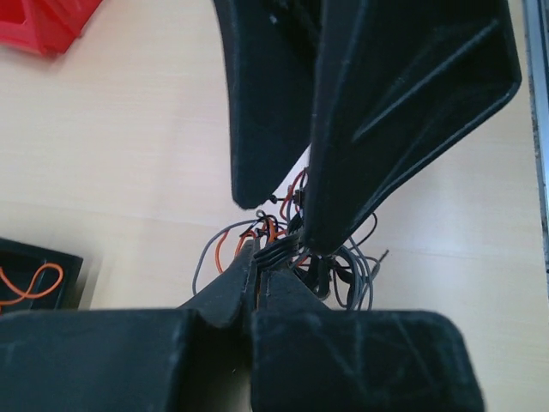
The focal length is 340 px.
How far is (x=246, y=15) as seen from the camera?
0.414 ft

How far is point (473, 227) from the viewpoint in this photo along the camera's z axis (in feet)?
0.911

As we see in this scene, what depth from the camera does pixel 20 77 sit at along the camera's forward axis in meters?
0.432

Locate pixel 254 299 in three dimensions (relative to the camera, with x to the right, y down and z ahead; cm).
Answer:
(-0.6, 2.2, 8.4)

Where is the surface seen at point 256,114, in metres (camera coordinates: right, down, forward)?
(-0.009, -0.040, 0.141)

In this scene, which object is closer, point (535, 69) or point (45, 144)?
point (535, 69)

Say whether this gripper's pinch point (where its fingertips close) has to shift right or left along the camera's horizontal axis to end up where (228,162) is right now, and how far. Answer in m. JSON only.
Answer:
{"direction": "left", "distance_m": 0.043}

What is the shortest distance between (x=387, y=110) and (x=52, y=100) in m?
0.450

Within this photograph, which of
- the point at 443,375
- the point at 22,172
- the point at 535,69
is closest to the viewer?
the point at 443,375

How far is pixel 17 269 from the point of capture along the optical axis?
31.0cm

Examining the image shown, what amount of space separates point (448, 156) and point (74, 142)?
395 millimetres

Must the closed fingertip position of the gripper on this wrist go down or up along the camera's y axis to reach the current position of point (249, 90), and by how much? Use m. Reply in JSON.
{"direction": "up", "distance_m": 0.065}

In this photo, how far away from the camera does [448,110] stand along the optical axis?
0.106 metres

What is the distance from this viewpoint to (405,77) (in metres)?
0.094

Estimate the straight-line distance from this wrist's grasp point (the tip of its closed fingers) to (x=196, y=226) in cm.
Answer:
18.2

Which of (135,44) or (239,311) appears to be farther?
(135,44)

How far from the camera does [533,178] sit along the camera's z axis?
11.20 inches

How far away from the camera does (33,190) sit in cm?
36.3

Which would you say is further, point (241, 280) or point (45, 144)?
point (45, 144)

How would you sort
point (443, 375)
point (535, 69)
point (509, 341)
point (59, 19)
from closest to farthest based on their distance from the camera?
1. point (443, 375)
2. point (509, 341)
3. point (535, 69)
4. point (59, 19)

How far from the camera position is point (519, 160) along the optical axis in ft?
0.956

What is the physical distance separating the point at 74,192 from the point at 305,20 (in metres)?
0.318

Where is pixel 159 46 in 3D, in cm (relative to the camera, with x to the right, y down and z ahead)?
(-14.6, -20.3, 41.2)

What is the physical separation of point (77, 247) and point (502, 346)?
1.240 feet

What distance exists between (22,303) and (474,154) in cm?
41.3

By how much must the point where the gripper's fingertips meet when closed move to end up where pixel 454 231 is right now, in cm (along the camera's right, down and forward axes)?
(15.4, 0.1, 13.0)

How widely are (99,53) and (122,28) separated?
0.150ft
